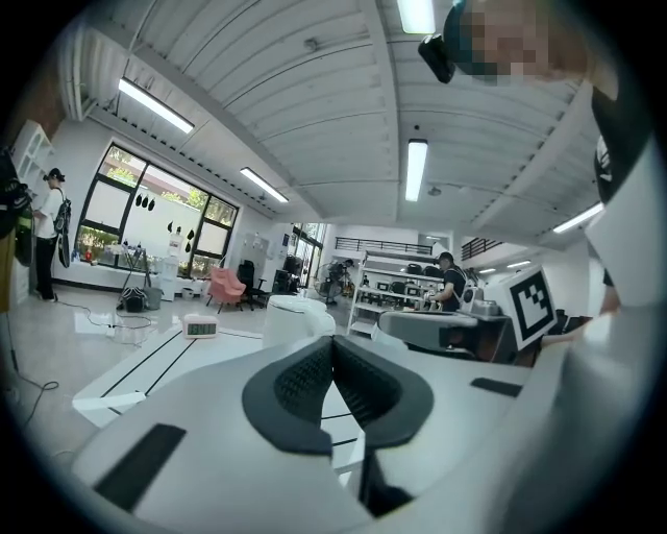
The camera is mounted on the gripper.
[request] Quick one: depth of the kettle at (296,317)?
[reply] 0.9 ft
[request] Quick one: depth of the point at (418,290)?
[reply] 9.8 ft
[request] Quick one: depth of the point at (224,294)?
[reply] 8.8 ft
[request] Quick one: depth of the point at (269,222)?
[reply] 15.9 ft
